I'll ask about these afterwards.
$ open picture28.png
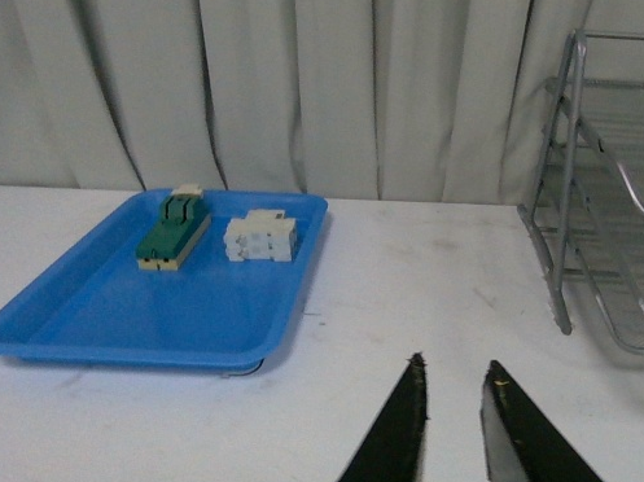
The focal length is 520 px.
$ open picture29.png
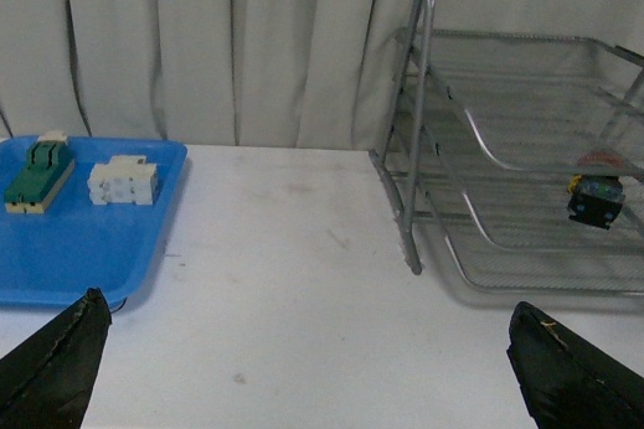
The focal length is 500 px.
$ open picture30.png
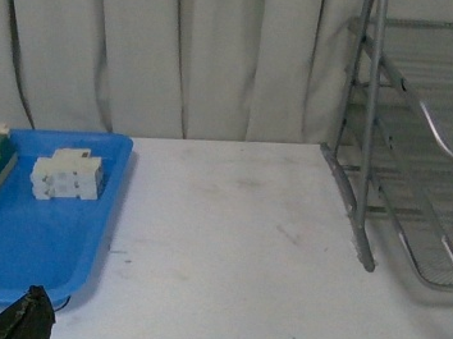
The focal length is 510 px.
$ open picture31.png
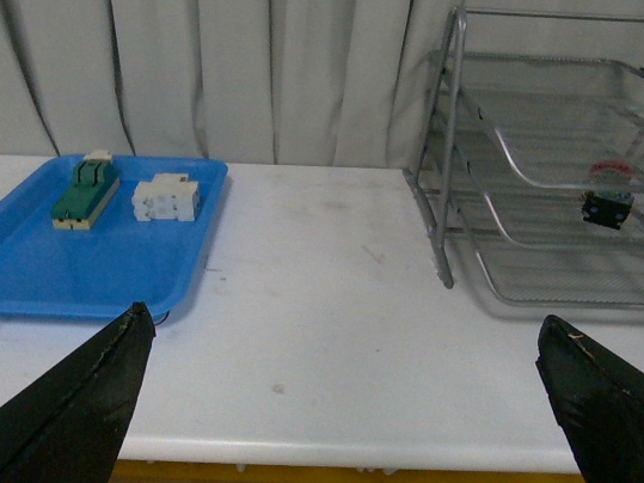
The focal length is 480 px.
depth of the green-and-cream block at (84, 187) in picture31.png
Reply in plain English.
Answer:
The camera sees the green-and-cream block at (84, 187) in picture31.png at a depth of 60.9 centimetres.
